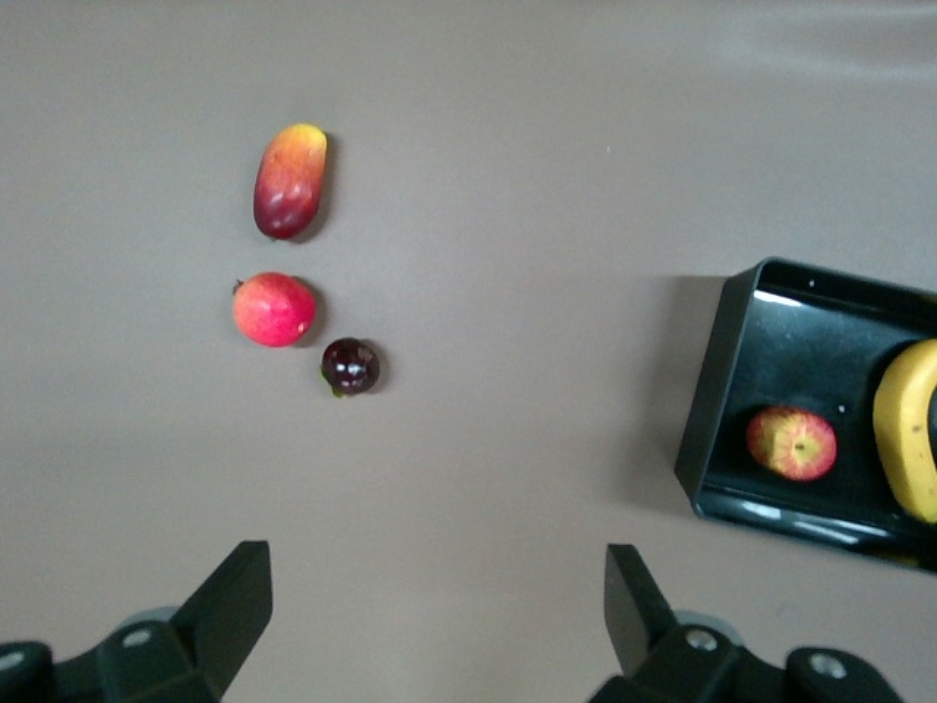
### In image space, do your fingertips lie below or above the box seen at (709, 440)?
below

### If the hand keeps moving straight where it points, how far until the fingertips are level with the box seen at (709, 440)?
about 34.5 cm

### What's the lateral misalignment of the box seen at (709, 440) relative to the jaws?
22.3 cm to the right

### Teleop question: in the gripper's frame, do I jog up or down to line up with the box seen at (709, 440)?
down

